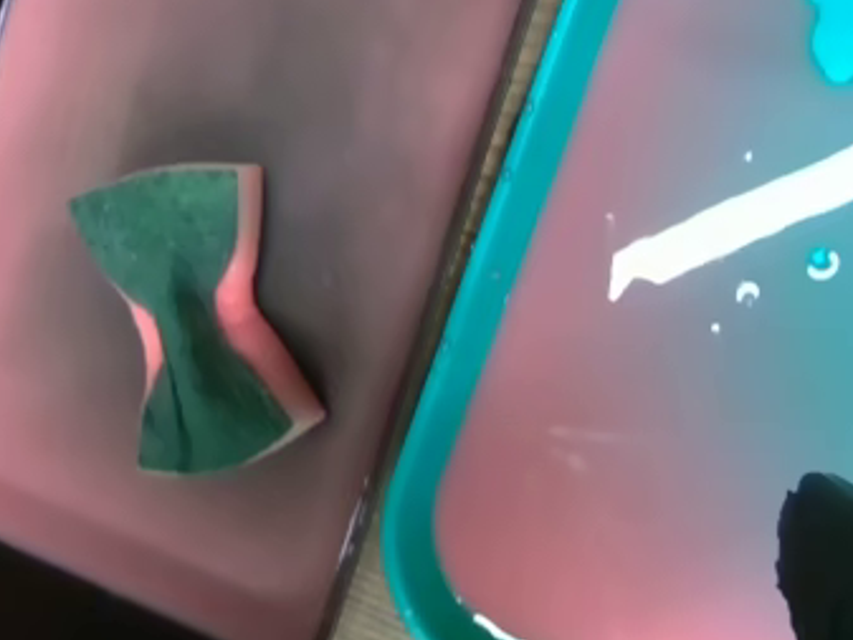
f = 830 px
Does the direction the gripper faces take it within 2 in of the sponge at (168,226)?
No.
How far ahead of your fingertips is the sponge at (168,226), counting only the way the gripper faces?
138 mm.
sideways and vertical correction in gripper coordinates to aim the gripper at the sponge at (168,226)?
Left 60 mm, then down 32 mm.
